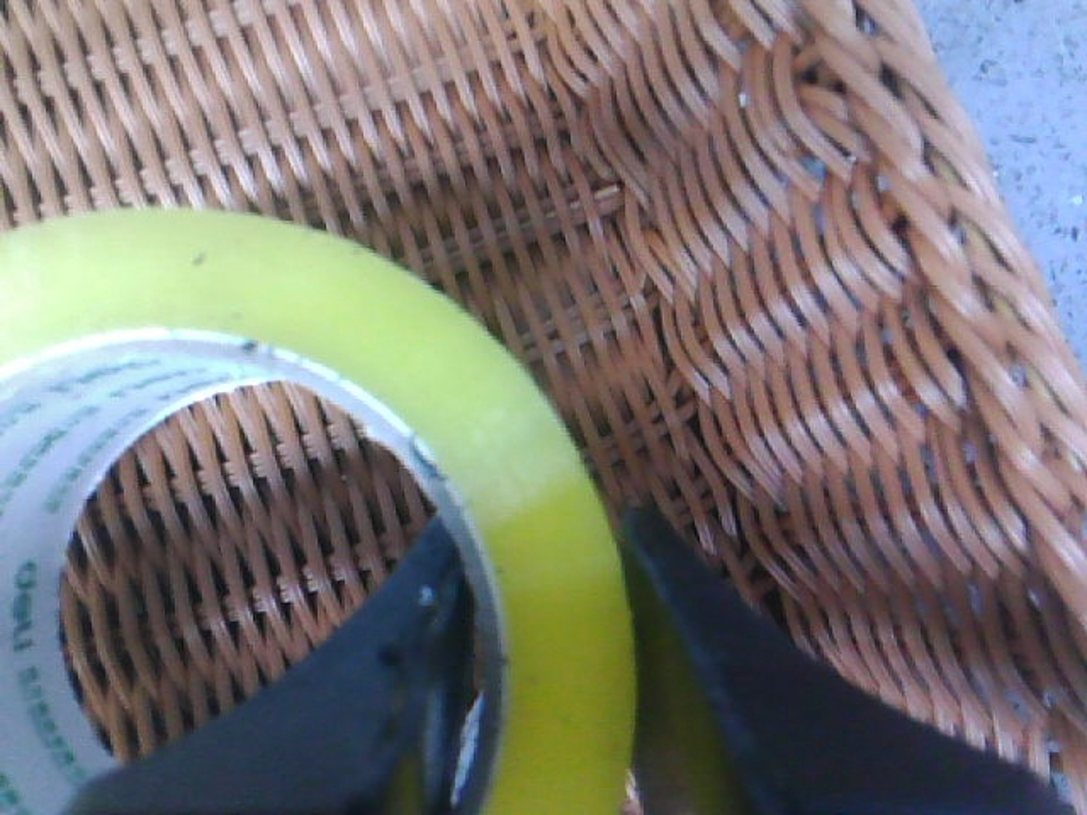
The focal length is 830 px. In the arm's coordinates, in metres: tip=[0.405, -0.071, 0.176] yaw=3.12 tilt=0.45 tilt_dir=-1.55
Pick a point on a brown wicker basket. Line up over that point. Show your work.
Brown wicker basket: at (722, 213)
Spot straight below the gripper: (541, 611)
Gap right in the image ≈ 0.031 m
Gap up in the image ≈ 0.066 m
Image right, in the arm's axes = (cos(yaw), sin(yaw)) = (cos(3.12), sin(3.12)) = (-1.000, 0.022)
Image up, in the arm's axes = (-sin(yaw), cos(yaw)) = (-0.022, -1.000)
Move = gap right × image right + gap up × image up = 0.031 × (-1.000, 0.022) + 0.066 × (-0.022, -1.000) = (-0.032, -0.065) m
Target = tip + move = (0.405, -0.071) + (-0.032, -0.065) = (0.373, -0.136) m
Length of the move = √((-0.032)² + (-0.065)²) = 0.072 m
Lined up to begin with (within 0.02 m)? 0.072 ≥ 0.02, so no
